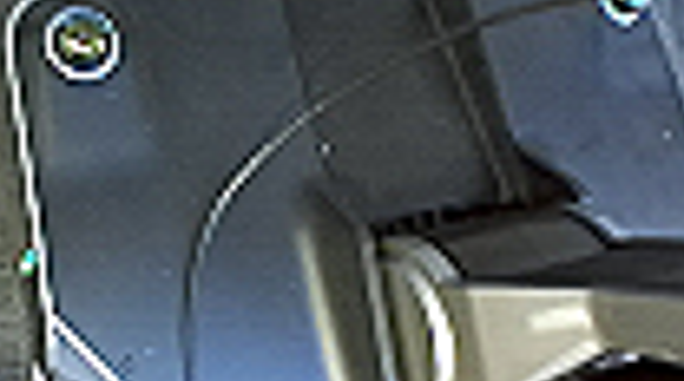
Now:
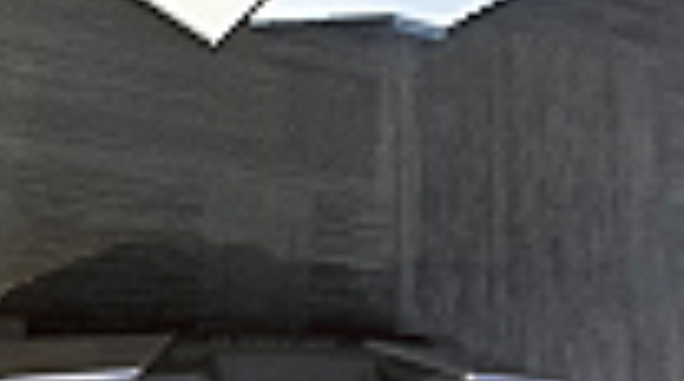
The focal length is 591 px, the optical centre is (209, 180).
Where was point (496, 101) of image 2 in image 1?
out of view
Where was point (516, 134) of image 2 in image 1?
out of view
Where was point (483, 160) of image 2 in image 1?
out of view
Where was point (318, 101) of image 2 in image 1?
out of view
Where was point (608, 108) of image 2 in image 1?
out of view
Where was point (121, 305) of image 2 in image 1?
hidden
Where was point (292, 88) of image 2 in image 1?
out of view
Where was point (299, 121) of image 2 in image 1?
out of view
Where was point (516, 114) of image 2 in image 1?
out of view
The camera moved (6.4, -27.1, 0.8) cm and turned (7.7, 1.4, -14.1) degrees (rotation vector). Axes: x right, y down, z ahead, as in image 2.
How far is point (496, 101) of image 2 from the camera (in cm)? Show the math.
In image 1: out of view, so can't triangulate
Estimated depth: about 101.6 cm
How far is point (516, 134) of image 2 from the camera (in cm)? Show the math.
In image 1: out of view, so can't triangulate
Estimated depth: about 102.2 cm
